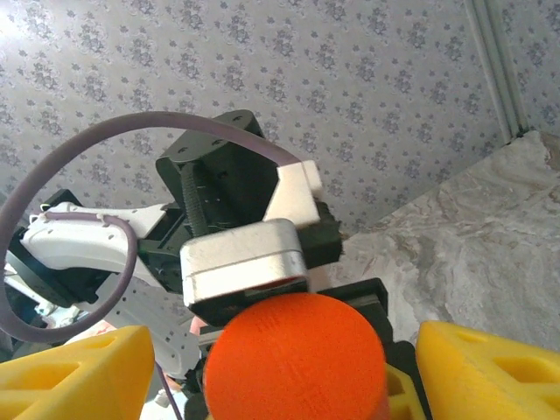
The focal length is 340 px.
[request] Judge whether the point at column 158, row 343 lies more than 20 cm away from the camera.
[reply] Yes
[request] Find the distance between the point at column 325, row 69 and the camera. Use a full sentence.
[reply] From the lens, the point at column 325, row 69 is about 68.0 cm away.
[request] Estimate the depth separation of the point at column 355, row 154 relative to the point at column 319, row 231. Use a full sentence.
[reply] The point at column 355, row 154 is more remote from the camera than the point at column 319, row 231 by 64.1 cm.
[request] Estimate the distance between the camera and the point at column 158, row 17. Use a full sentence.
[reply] The point at column 158, row 17 has a depth from the camera of 60.9 cm.
